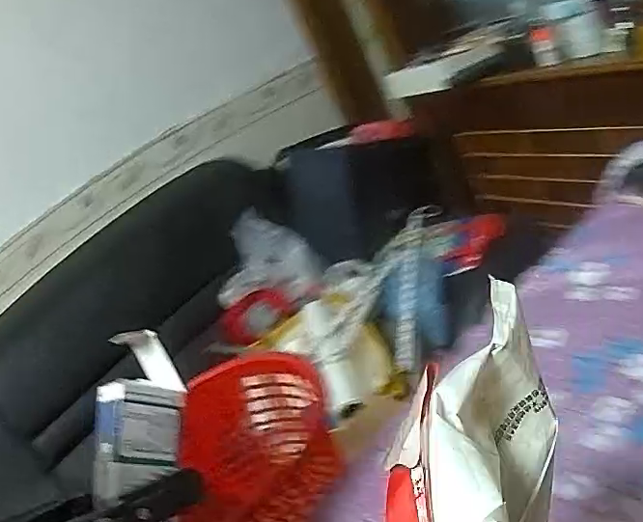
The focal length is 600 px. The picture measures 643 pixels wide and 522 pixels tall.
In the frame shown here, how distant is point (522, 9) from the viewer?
114.4cm

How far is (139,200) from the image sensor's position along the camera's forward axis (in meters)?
1.499

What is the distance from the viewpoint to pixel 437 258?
3.717 ft

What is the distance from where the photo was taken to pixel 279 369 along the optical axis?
0.485m

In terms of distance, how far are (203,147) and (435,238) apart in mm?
733

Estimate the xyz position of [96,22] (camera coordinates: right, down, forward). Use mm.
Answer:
(-620, -655, 1418)

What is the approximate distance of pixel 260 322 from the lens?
1.157 metres

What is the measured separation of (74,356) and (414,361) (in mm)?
721

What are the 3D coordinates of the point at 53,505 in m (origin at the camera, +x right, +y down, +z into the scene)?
(-0.144, 0.113, 0.266)

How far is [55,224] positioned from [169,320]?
1.400ft

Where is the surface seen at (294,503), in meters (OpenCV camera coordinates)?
(-0.021, 0.155, 0.364)

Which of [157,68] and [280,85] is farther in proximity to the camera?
[280,85]

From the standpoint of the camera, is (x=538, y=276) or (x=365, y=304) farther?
(x=365, y=304)

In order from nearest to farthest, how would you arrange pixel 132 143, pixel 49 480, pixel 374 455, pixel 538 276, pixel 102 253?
pixel 374 455, pixel 538 276, pixel 49 480, pixel 102 253, pixel 132 143

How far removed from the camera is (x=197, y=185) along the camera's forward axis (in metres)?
1.395

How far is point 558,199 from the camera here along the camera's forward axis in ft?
3.584

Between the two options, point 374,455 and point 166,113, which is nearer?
point 374,455

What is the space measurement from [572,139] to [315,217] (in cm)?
56.3

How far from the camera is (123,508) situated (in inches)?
8.95

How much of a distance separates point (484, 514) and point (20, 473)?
3.950 ft

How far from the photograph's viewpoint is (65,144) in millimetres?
1402

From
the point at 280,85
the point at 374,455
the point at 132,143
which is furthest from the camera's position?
the point at 280,85

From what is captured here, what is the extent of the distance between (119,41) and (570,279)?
4.620ft
